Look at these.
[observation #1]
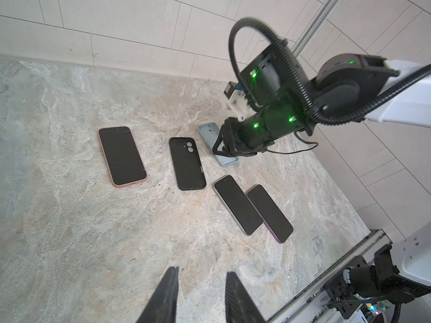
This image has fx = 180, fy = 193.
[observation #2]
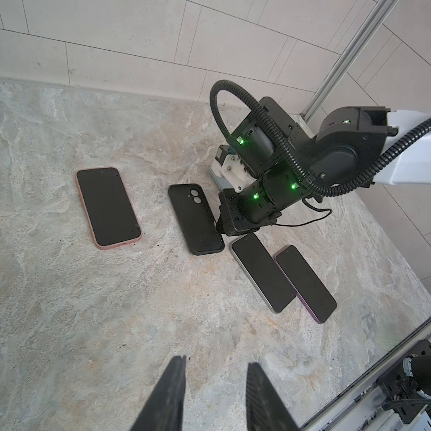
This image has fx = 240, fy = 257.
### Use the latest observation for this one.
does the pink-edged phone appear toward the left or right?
left

